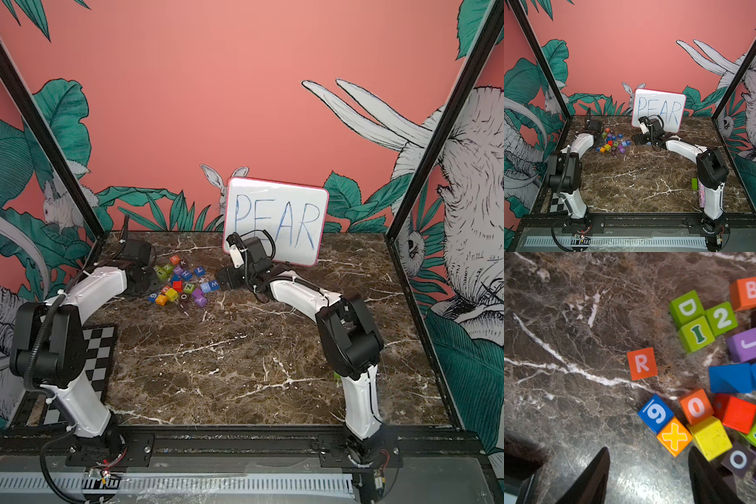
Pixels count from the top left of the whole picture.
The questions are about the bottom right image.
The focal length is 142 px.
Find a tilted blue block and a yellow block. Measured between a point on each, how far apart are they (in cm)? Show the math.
Tilted blue block: at (730, 378), depth ≈ 15.5 cm
Yellow block: at (709, 437), depth ≈ 14.0 cm
Offset in the image plane ≈ 6.2 cm
Depth offset = 15.5 − 14.0 = 1.5 cm
Total distance = √(offset in the image plane² + depth offset²) = √(6.2² + 1.5²) = 6.4 cm
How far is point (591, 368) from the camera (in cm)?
16.8
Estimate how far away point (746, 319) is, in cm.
17.4
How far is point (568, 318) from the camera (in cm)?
16.8
